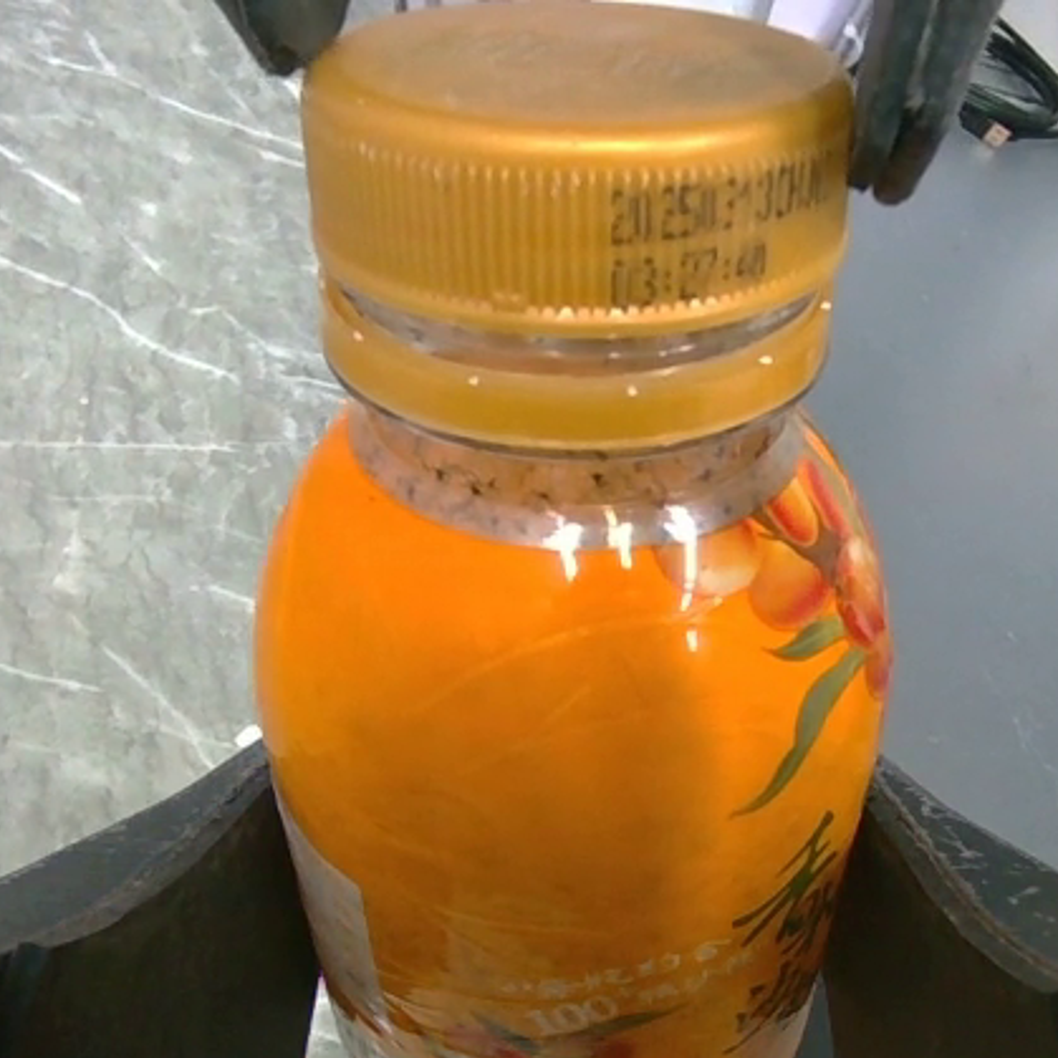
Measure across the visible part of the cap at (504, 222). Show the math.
Actual size ≈ 3.6 cm
Edge pixels: (314, 222), (844, 222)
Apparent size = 844 - 314 = 530 px
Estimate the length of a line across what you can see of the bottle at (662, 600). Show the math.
Actual size ≈ 5.5 cm
Edge pixels: (258, 600), (882, 600)
Apparent size = 882 - 258 = 624 px
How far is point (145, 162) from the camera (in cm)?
46.1
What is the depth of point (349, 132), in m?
0.068
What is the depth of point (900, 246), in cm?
62.5
